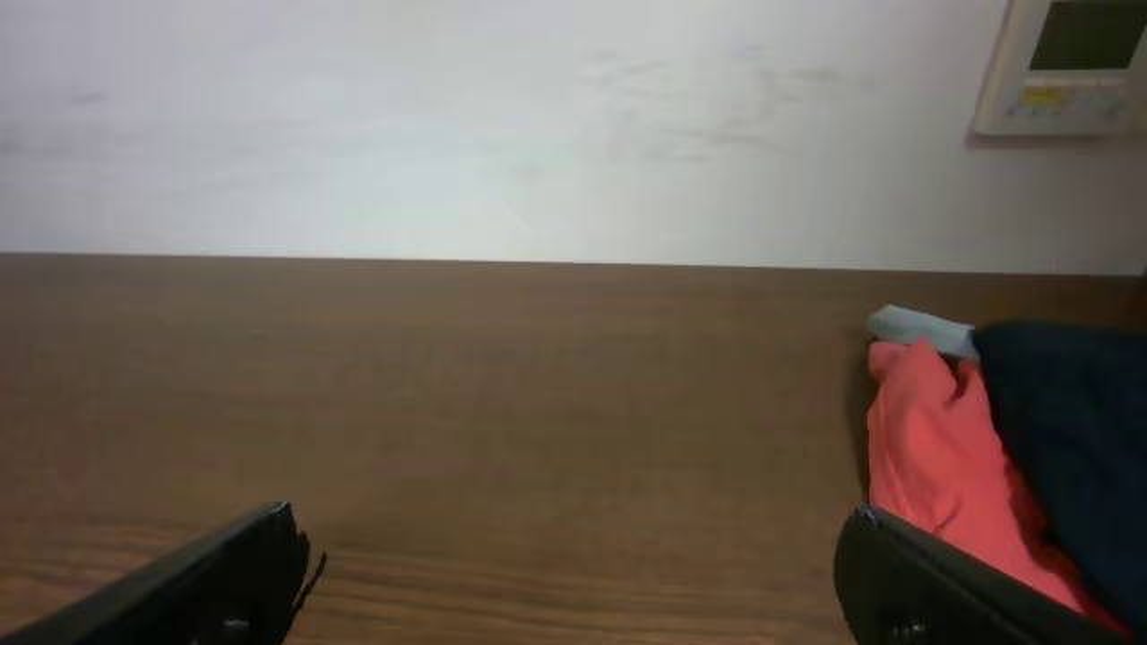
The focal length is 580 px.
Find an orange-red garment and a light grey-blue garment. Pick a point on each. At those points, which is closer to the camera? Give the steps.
Orange-red garment: at (950, 484), depth ~ 30.3 cm
Light grey-blue garment: at (902, 325), depth ~ 43.2 cm
Comparison: 30.3 < 43.2
Closer: orange-red garment
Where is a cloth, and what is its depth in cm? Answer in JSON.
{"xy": [1065, 373], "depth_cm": 33.8}
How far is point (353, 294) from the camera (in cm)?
56.9
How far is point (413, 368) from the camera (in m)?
0.46
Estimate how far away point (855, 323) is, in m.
0.51
